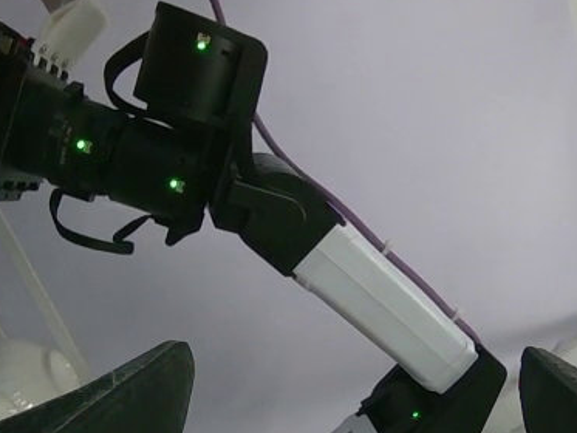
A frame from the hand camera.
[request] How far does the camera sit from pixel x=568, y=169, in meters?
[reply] 0.90 meters
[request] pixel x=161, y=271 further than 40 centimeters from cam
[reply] Yes
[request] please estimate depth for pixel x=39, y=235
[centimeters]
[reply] 72 centimeters
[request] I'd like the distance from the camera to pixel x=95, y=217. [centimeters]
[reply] 74 centimeters
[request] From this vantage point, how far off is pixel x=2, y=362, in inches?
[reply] 20 inches
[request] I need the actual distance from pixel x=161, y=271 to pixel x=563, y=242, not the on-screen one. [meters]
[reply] 0.61 meters
